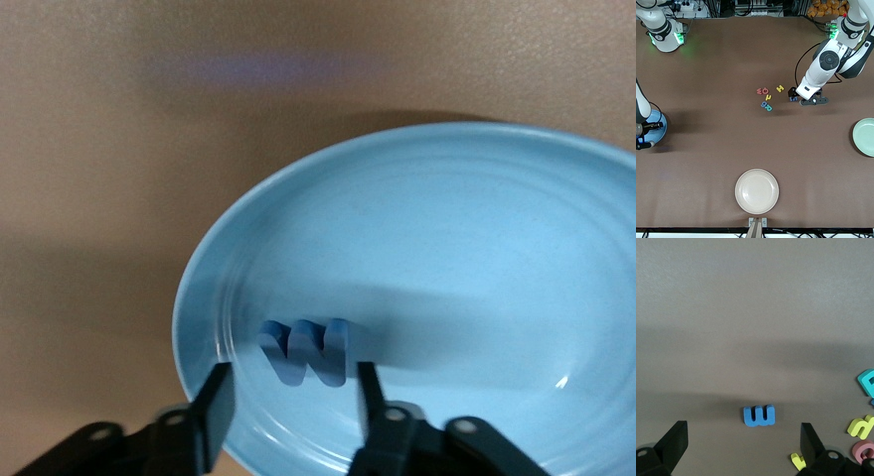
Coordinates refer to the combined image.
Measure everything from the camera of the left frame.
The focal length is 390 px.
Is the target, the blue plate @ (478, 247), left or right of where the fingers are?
Right
